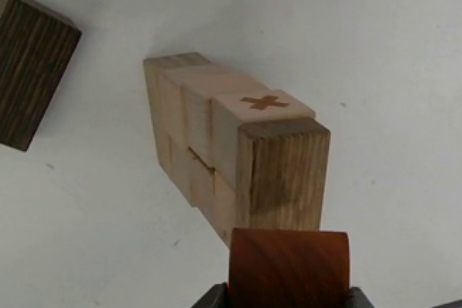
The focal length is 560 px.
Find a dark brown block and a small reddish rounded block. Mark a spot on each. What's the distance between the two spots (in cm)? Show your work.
Dark brown block: pixel (2, 108), depth ≈ 23.4 cm
Small reddish rounded block: pixel (287, 274), depth ≈ 13.6 cm
Difference across the image ≈ 14.0 cm
Depth difference = 23.4 - 13.6 = 9.8 cm
Total distance = √(difference across the image² + depth difference²) = √(14.0² + 9.8²) = 17.1 cm
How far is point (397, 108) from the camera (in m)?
0.379
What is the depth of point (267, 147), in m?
0.183
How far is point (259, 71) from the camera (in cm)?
31.6
